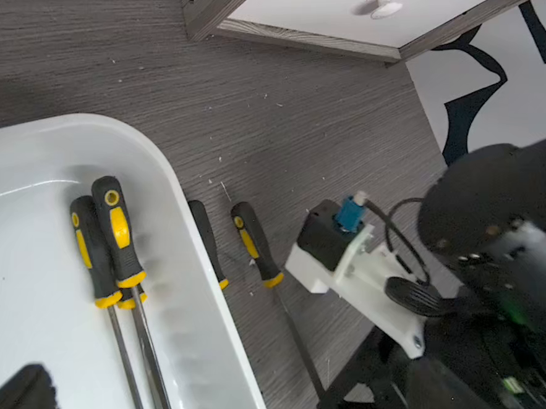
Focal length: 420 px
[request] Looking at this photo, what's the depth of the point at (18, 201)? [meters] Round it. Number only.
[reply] 0.22
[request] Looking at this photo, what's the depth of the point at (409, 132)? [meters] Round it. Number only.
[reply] 0.56
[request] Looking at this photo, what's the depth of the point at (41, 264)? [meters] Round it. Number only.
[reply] 0.22
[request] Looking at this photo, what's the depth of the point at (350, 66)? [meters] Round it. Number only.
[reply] 0.50
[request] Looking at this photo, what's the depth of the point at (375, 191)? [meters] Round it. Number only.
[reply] 0.48
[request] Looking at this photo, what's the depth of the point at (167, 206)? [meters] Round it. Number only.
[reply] 0.22
